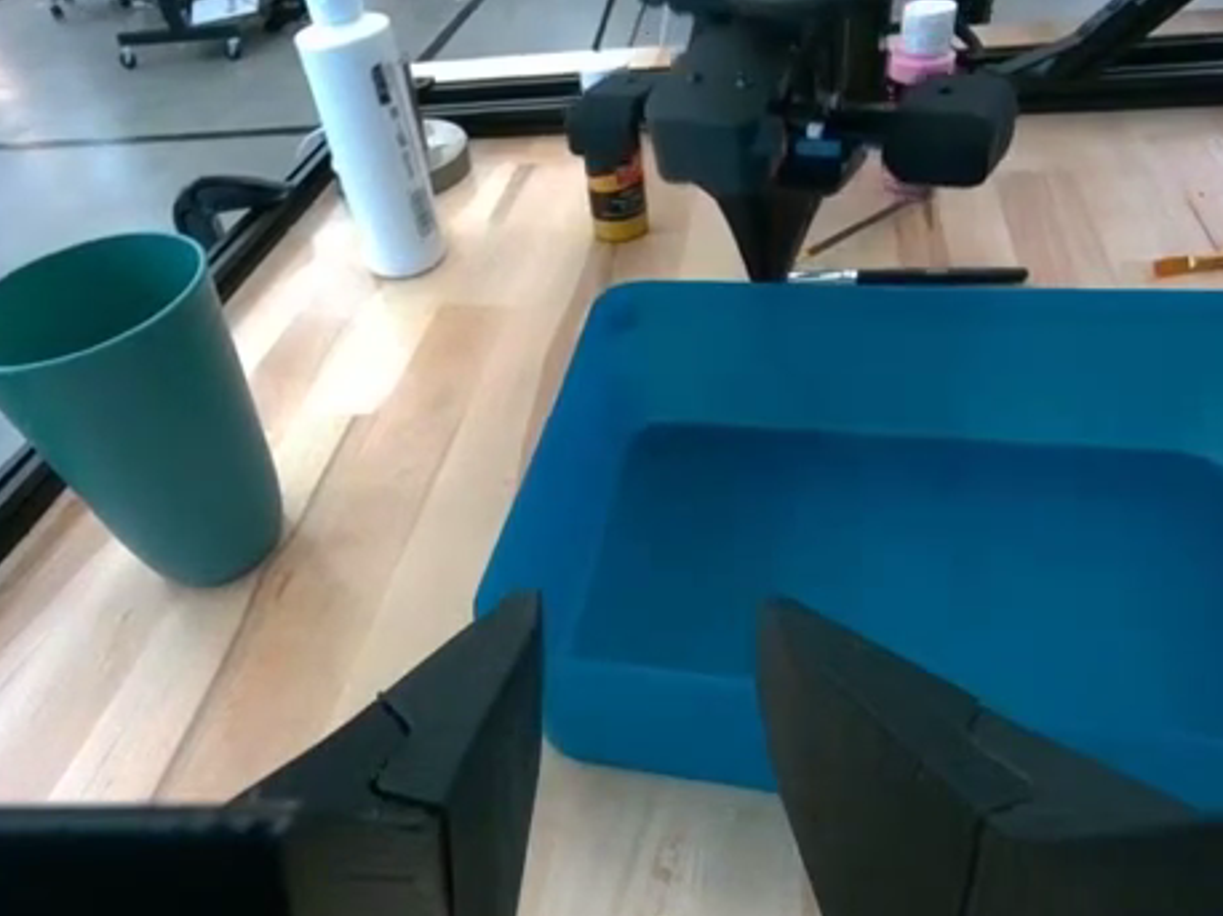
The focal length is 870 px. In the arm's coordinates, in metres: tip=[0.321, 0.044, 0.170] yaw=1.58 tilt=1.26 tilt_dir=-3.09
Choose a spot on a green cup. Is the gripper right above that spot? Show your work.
Green cup: at (126, 367)
Going straight down, the gripper lands: below the image
Gap right in the image ≈ -0.161 m
Gap up in the image ≈ 0.166 m
Image right, in the arm's axes = (cos(yaw), sin(yaw)) = (cos(1.58), sin(1.58)) = (-0.009, 1.000)
Image up, in the arm's axes = (-sin(yaw), cos(yaw)) = (-1.000, -0.009)
Move = gap right * image right + gap up * image up = -0.161 * (-0.009, 1.000) + 0.166 * (-1.000, -0.009) = (-0.165, -0.162) m
Goal = tip + move = (0.321, 0.044) + (-0.165, -0.162) = (0.156, -0.118) m
Distance to move = sqrt((-0.165)^2 + (-0.162)^2) = 0.231 m
Lined up (within 0.02 m)? 0.231 >= 0.02, so no
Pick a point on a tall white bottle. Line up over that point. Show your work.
Tall white bottle: at (353, 65)
Going straight down, the gripper lands: below the image
Gap right in the image ≈ -0.123 m
Gap up in the image ≈ 0.393 m
Image right, in the arm's axes = (cos(yaw), sin(yaw)) = (cos(1.58), sin(1.58)) = (-0.009, 1.000)
Image up, in the arm's axes = (-sin(yaw), cos(yaw)) = (-1.000, -0.009)
Move = gap right * image right + gap up * image up = -0.123 * (-0.009, 1.000) + 0.393 * (-1.000, -0.009) = (-0.392, -0.127) m
Goal = tip + move = (0.321, 0.044) + (-0.392, -0.127) = (-0.071, -0.083) m
Distance to move = sqrt((-0.392)^2 + (-0.127)^2) = 0.412 m
Already lined up (within 0.02 m)? 0.412 >= 0.02, so no
